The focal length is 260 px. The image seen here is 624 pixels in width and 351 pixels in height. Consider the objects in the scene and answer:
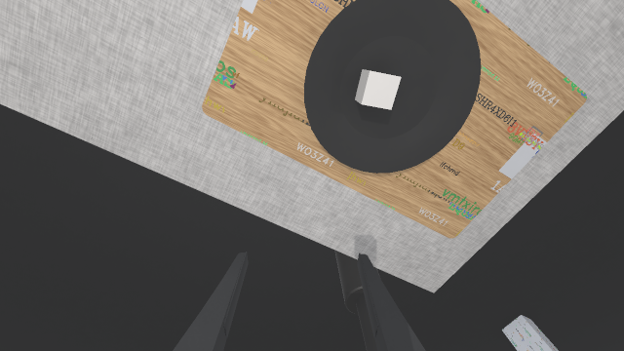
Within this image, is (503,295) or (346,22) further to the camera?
(503,295)

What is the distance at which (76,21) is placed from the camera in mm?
326

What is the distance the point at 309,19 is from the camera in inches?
13.27

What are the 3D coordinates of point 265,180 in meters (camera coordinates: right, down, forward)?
(-0.078, 0.009, 0.432)

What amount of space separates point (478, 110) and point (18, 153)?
170.3 cm

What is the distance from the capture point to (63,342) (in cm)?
164.2

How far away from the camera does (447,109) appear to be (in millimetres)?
386

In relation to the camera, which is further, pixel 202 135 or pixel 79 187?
pixel 79 187

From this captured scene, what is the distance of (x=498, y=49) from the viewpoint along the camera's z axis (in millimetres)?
364

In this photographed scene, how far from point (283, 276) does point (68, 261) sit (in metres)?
1.151

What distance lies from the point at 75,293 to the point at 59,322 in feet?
0.953

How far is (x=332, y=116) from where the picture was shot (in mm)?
383

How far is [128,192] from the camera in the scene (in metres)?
1.225

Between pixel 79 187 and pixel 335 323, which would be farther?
pixel 335 323

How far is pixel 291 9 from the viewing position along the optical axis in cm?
33.2

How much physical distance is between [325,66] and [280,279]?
1399 millimetres

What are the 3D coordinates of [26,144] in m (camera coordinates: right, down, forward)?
(-1.230, -0.132, 1.107)
